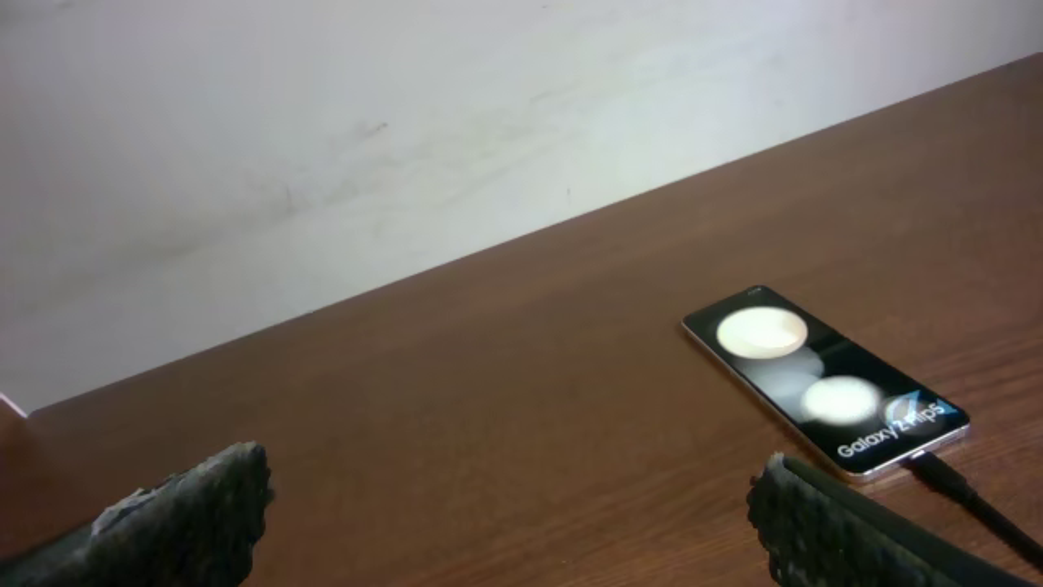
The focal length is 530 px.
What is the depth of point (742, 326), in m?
0.368
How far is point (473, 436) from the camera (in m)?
0.369
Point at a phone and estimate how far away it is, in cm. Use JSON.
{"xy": [867, 414], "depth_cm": 27.9}
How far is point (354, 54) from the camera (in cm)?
52.7
